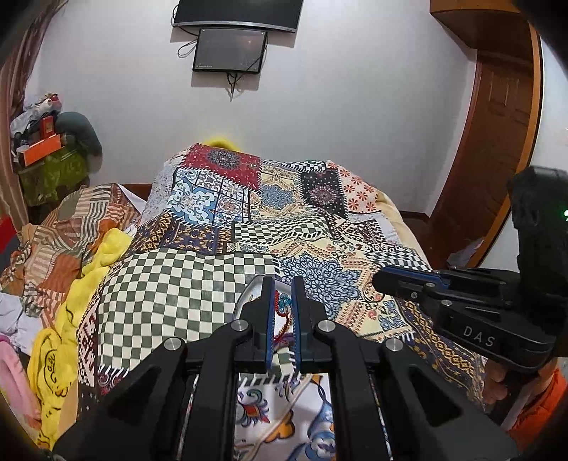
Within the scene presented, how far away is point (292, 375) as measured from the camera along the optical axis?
194mm

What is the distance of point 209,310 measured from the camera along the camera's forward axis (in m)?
0.24

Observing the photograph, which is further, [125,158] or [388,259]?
[125,158]

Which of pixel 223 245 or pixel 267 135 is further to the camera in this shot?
pixel 267 135

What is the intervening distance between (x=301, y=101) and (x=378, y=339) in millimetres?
1378

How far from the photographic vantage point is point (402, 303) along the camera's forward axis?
0.30m

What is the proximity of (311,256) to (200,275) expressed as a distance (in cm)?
18.2

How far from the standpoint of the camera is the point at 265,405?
0.16 meters

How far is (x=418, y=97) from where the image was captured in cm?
127.1

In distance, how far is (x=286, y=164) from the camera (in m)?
0.75

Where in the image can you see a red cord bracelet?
[288, 324]

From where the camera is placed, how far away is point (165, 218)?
0.37m

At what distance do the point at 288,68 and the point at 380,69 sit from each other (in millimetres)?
669

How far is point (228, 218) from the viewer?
48.6 cm

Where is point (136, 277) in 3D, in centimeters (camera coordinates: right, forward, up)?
(-19.6, 23.7, -6.5)

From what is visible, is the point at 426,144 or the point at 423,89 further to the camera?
the point at 426,144

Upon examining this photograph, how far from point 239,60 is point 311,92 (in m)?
0.50

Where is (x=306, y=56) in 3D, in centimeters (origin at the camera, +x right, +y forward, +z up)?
(14.1, 103.8, 106.6)
